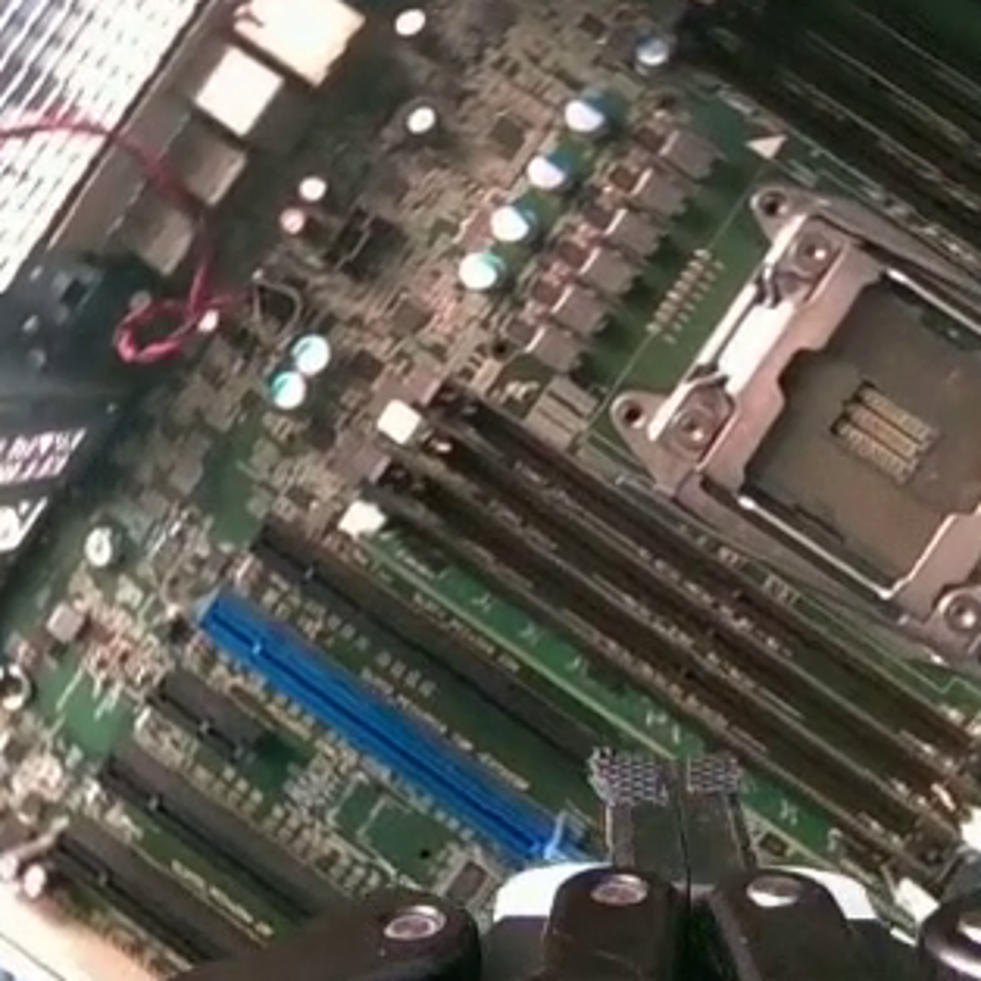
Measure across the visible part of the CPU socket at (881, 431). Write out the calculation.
Physical size ≈ 7.8 cm
Endpoints: (792, 578), (978, 275)
Size in pixels = √((978 - 792)² + (578 - 275)²) = 356 px
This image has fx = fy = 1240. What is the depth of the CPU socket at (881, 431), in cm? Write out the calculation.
Distance = focal length × physical size / size in pixels = 1240 × 7.8 / 356 = 27.2 cm
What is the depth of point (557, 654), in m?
0.262
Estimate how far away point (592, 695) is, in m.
0.256
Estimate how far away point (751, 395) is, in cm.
26.6
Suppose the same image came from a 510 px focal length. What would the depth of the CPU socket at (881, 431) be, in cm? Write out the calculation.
Distance = focal length × physical size / size in pixels = 510 × 7.8 / 356 = 11.2 cm
